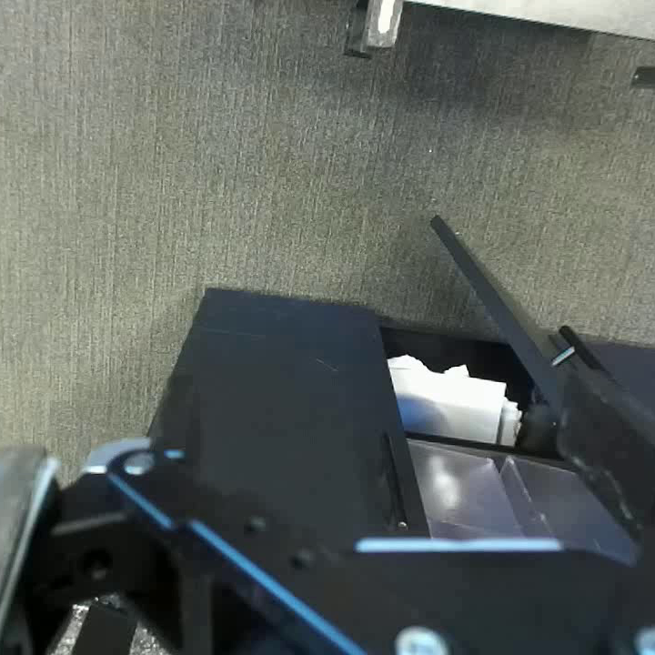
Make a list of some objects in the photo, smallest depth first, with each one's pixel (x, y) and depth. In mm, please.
1. clear plastic tray: [464, 496], 821 mm
2. clear plastic tray: [547, 501], 826 mm

